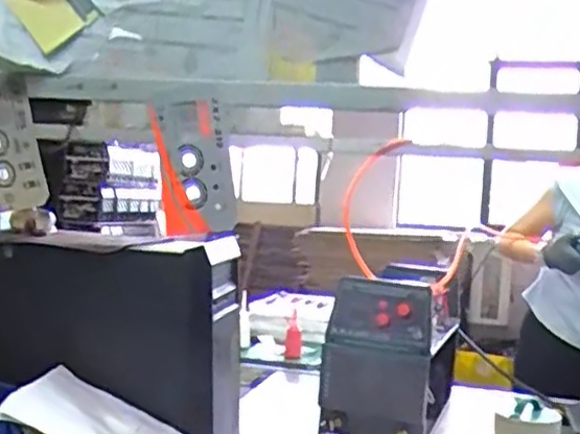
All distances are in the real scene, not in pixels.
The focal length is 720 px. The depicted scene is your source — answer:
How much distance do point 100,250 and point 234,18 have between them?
0.420 m

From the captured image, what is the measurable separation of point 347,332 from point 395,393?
13.9 centimetres

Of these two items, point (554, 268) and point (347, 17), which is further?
point (554, 268)

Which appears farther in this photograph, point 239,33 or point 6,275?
point 6,275

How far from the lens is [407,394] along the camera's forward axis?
1273 millimetres

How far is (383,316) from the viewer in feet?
4.284

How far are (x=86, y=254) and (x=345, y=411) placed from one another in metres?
0.556

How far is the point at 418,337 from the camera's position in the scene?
50.61 inches

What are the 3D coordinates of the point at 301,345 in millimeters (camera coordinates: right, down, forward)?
(31, 344, 1928)

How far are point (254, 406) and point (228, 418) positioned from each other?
0.504 m

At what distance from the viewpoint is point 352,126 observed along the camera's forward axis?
1.223 m

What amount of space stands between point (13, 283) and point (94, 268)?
142 mm

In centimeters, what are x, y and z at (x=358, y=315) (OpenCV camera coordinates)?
(12.6, 18.0, 131.1)

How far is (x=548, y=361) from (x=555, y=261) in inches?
13.41

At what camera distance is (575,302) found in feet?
6.001

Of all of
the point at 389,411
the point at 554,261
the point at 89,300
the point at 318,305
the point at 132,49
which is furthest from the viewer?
the point at 318,305

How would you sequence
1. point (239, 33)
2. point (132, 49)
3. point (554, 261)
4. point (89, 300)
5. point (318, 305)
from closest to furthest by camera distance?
point (132, 49) < point (239, 33) < point (89, 300) < point (554, 261) < point (318, 305)

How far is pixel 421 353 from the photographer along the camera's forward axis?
127.4 cm

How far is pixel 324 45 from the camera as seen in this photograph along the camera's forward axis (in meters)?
0.778

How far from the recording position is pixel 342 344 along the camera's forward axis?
1.324 metres

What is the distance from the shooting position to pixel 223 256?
43.86 inches

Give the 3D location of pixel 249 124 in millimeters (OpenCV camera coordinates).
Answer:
(-66, -151, 1188)
